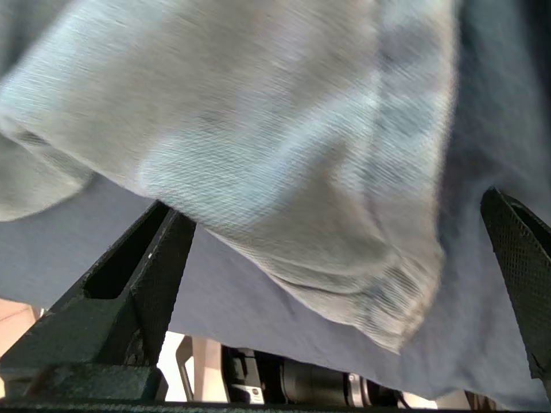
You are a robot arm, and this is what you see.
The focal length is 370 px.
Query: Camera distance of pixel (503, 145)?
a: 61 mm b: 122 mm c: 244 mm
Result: b: 122 mm
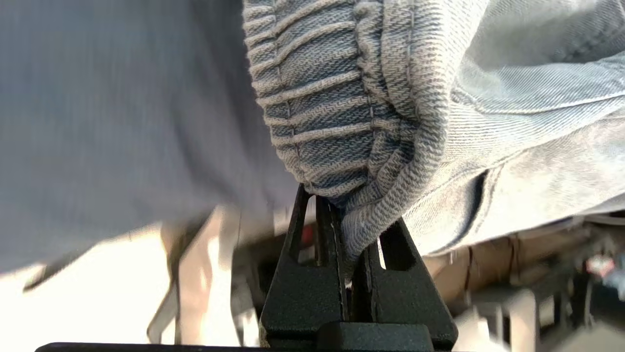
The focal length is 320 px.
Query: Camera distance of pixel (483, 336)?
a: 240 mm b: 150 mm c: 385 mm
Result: c: 385 mm
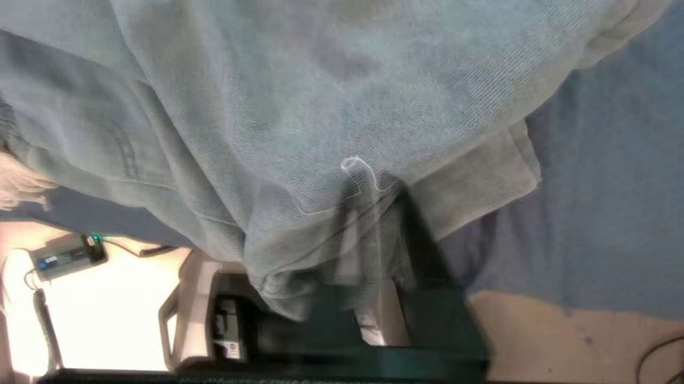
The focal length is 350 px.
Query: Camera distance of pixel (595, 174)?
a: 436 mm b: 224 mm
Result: b: 224 mm
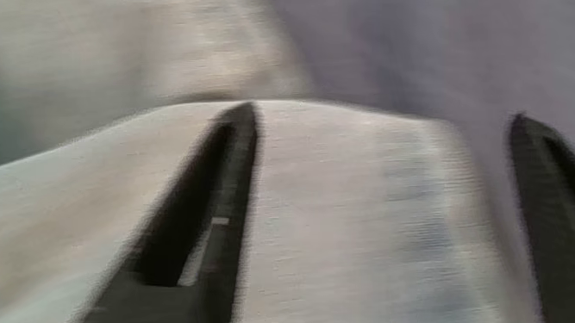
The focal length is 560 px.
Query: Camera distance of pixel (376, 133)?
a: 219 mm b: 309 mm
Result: a: 219 mm
